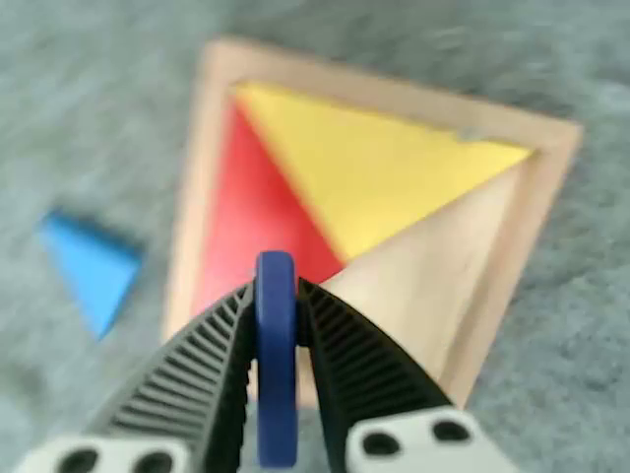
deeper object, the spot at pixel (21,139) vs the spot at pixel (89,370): spot at pixel (89,370)
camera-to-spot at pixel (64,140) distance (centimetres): 15
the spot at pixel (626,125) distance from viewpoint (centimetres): 15
